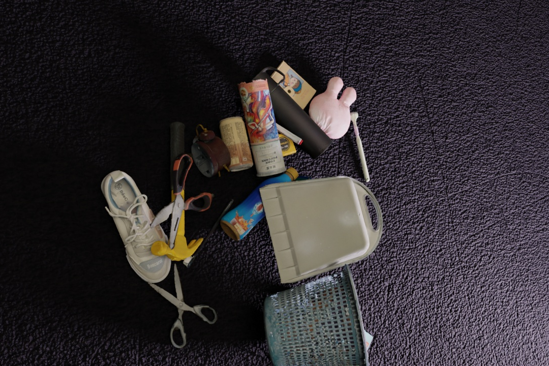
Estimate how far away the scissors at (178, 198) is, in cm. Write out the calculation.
Edge pixels: (186, 153), (171, 249)
Physical size across the view ≈ 19.9 cm
Apparent size = √((186 − 171)² + (249 − 153)²) = 97 px
Focal length ≈ 470 px
Depth = focal length × physical size / apparent size = 470 × 19.9 / 97 = 96.4 cm
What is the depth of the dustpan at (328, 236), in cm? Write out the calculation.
Edge pixels: (270, 236), (381, 209)
Physical size across the view ≈ 26.3 cm
Apparent size = √((381 − 270)² + (236 − 209)²) = 114 px
Depth = focal length × physical size / apparent size = 470 × 26.3 / 114 = 108.4 cm
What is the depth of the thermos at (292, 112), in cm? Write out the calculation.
Edge pixels: (260, 71), (320, 154)
Physical size across the view ≈ 24.9 cm
Apparent size = √((320 − 260)² + (154 − 71)²) = 102 px
Depth = focal length × physical size / apparent size = 470 × 24.9 / 102 = 114.7 cm
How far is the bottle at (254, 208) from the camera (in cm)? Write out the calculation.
Edge pixels: (226, 234), (293, 167)
Physical size across the view ≈ 21.7 cm
Apparent size = √((293 − 226)² + (234 − 167)²) = 95 px
Depth = focal length × physical size / apparent size = 470 × 21.7 / 95 = 107.4 cm
